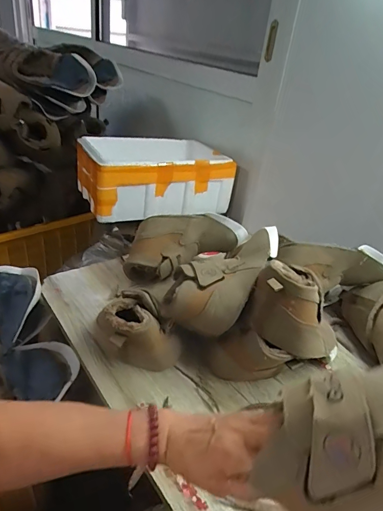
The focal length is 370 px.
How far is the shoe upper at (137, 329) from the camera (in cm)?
61.7
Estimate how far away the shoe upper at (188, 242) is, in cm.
79.4
